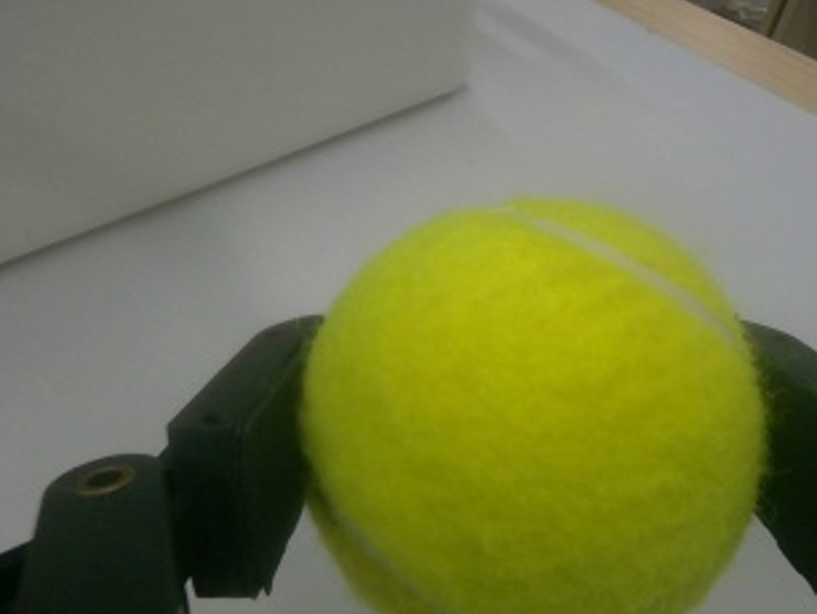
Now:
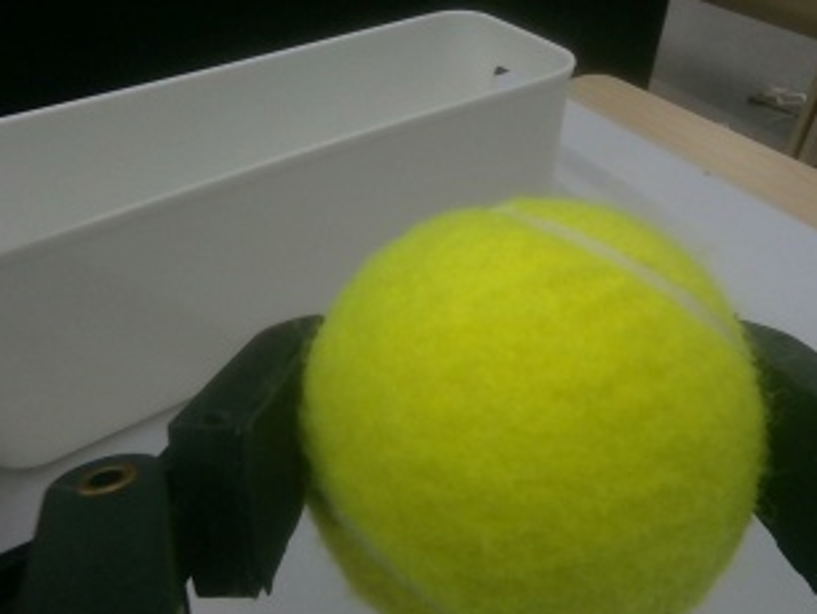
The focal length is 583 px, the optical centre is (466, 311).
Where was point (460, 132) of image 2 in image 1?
out of view
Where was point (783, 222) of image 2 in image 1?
[730, 79]
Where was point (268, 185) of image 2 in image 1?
out of view
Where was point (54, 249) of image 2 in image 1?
out of view
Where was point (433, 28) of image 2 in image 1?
out of view
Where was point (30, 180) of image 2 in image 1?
out of view
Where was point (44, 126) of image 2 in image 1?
out of view
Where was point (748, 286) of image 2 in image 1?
[689, 138]
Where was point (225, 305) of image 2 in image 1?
[87, 124]
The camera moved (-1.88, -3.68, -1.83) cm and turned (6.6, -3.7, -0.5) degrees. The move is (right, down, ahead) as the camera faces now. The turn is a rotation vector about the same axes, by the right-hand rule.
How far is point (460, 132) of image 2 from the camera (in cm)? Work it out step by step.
Match in image 1: out of view, so can't triangulate
Depth ≈ 23.3 cm
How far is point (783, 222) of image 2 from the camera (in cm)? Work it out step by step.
Match in image 1: (730, 79)
Lens distortion: small
With the camera's turn undone = (730, 79) rotated by (-6.6, 3.7, 0.5) degrees = (767, 150)
Parallax in y = 150 - 222 = -72 px
Pixels from centre = 150 - 311 = -161 px
Depth = (focal length × move down - pixels from centre × move ahead) / parallax = (583 × (-3.68) - (-161) × (-1.83)) / (-72) = (-2145.44 - 294.63) / (-72) = -2440.07 / (-72) = 33.9 cm
